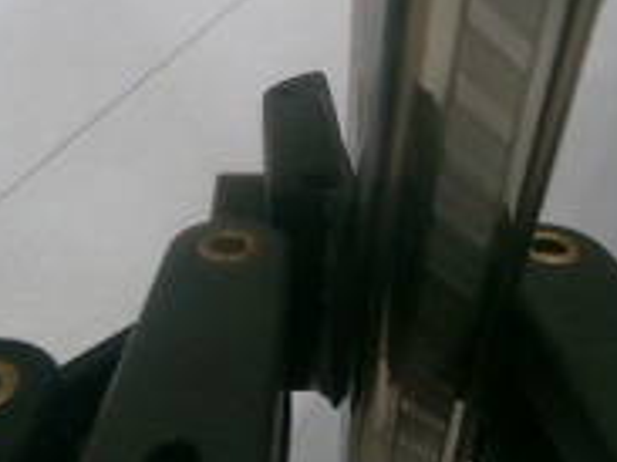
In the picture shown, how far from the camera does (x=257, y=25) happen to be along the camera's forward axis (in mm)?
226

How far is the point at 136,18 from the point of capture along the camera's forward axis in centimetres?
21.7

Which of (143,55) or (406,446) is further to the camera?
(143,55)

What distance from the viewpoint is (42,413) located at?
0.205 ft

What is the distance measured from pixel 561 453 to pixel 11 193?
156 mm

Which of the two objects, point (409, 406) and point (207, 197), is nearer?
point (409, 406)

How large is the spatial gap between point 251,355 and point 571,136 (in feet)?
0.643

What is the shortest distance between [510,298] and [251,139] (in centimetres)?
14.3

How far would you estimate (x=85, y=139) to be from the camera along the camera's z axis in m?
0.194

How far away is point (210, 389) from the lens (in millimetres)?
61

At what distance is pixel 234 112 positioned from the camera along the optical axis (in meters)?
0.209

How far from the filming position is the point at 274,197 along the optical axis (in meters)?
0.089

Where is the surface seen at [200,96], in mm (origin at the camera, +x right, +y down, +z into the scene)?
(-31, -39, 209)

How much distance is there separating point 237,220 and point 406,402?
2.8 centimetres

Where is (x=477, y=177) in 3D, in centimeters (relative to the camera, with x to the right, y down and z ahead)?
(1.4, -0.5, 6.3)

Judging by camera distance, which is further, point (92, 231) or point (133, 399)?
point (92, 231)

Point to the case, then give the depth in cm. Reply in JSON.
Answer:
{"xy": [460, 102], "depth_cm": 5.9}

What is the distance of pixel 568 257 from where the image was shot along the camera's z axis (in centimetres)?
8.1
